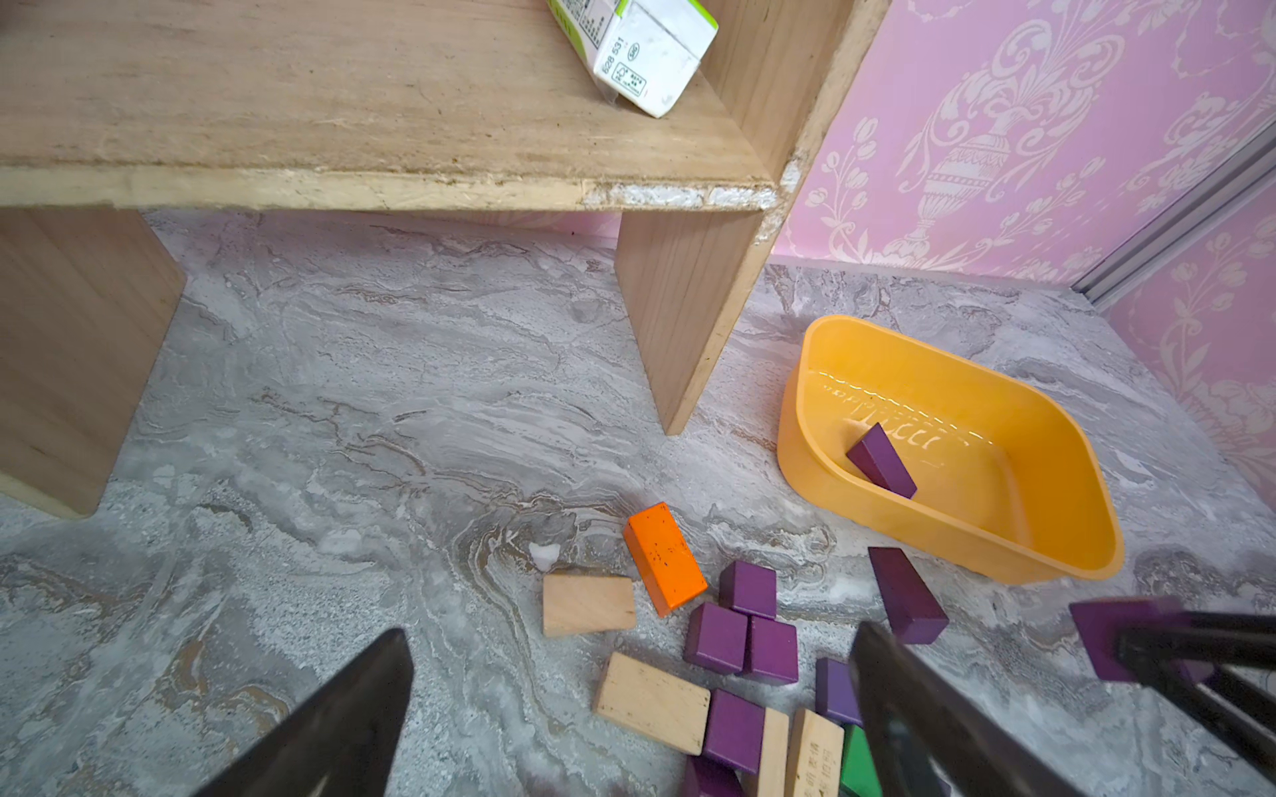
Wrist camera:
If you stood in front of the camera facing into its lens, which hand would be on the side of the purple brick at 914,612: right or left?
left
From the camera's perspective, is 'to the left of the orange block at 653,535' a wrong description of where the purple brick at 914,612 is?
yes
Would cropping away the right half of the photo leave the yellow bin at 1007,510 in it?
no
